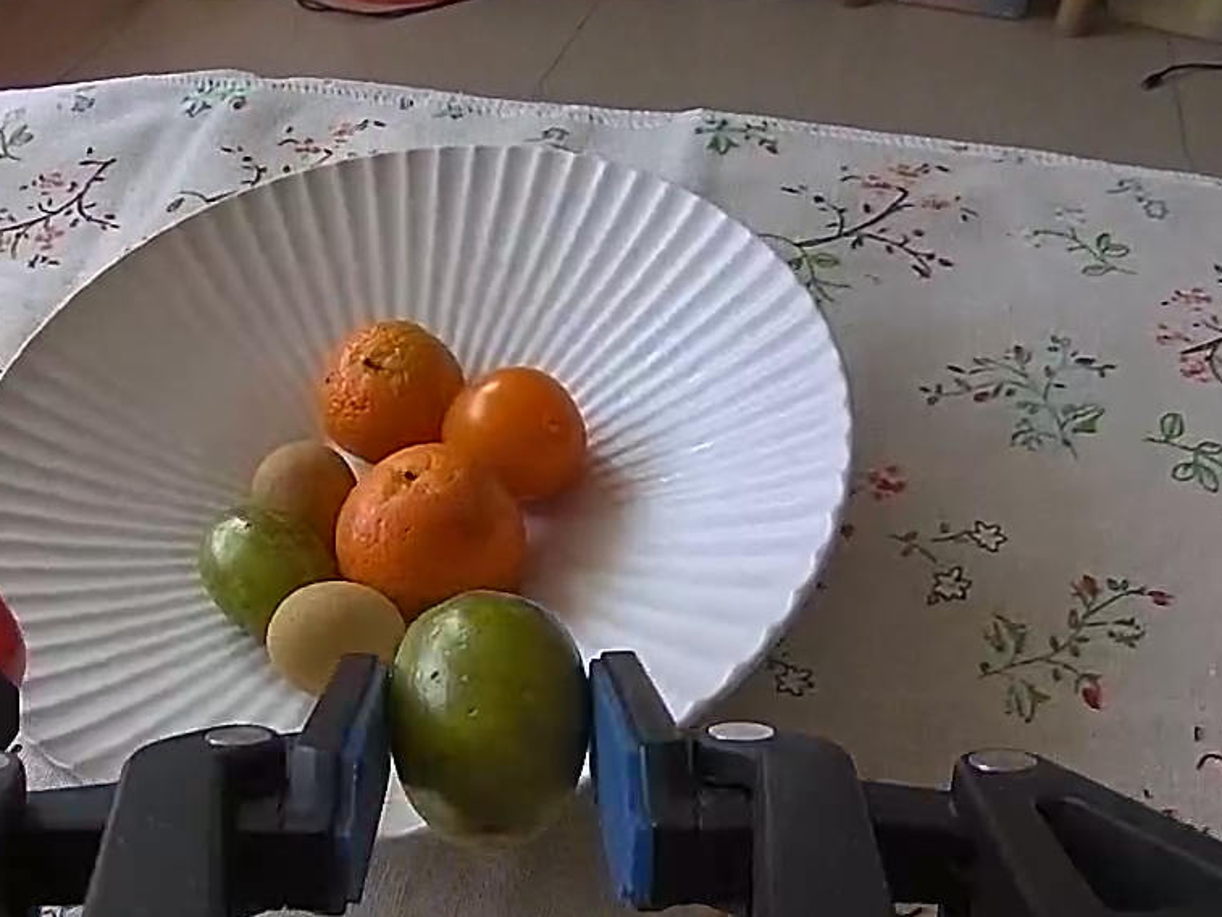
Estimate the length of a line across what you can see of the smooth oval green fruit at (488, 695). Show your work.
Real span: about 3.0 cm
Endpoints: (488, 591), (488, 841)
Span in the image = 841 - 591 = 250 px
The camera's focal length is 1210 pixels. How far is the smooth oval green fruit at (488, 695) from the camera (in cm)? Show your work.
Distance = focal length * real span / span in the image = 1210 * 3.0 / 250 = 14.5 cm
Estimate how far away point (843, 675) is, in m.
0.250
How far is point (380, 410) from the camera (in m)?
0.289
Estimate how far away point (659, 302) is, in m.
0.302
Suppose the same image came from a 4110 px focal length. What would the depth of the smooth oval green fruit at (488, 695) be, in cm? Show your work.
Distance = focal length * real span / span in the image = 4110 * 3.0 / 250 = 49.3 cm
